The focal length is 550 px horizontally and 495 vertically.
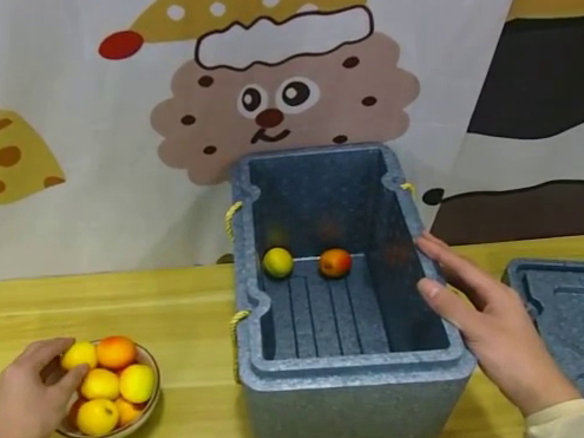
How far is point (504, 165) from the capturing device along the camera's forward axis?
2.197 ft

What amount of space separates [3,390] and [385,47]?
0.49m

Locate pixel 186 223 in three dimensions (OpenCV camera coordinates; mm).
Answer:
(-134, 7, 690)

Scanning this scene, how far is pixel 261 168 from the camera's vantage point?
620 millimetres

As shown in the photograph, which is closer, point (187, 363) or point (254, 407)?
point (254, 407)

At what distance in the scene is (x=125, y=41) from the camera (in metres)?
0.47

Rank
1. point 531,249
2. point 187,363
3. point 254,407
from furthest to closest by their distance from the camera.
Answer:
point 531,249 > point 187,363 > point 254,407

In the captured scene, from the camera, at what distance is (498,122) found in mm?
615

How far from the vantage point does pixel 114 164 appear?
58.6 centimetres

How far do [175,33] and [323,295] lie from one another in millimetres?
384

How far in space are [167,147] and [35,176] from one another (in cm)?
15.9

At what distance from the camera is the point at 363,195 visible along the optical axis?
0.67 m

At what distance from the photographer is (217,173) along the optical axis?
624 millimetres

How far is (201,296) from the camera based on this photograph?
28.85 inches

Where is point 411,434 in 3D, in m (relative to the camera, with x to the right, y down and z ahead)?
(0.109, 0.219, 0.507)

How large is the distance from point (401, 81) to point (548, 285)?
33.9 cm

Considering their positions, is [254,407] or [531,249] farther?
[531,249]

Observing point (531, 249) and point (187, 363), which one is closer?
point (187, 363)

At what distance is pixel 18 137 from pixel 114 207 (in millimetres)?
142

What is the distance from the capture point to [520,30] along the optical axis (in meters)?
0.53

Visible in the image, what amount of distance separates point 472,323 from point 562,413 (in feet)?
0.28

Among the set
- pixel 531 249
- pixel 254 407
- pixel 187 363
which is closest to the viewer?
pixel 254 407

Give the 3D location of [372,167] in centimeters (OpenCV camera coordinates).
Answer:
(8.7, -6.2, 63.3)
